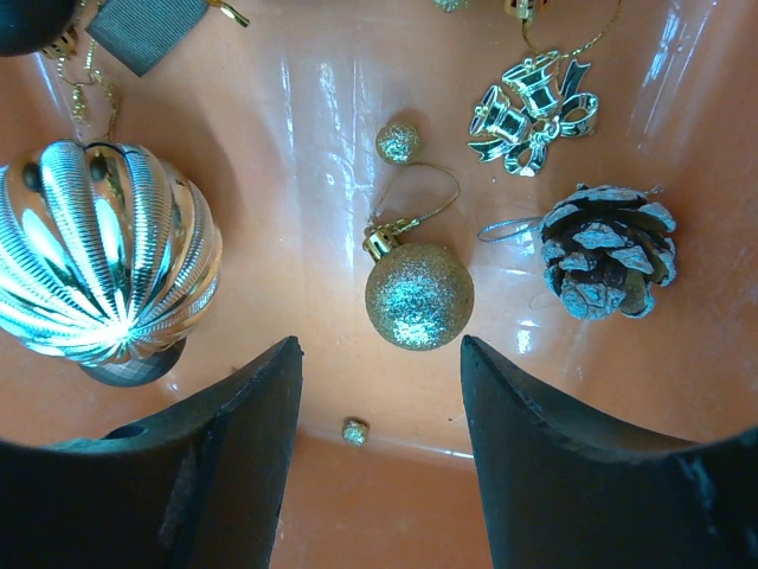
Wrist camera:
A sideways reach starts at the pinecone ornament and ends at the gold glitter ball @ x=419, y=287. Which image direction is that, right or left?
Left.
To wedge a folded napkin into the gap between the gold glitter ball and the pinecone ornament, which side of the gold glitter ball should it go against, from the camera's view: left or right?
Right.
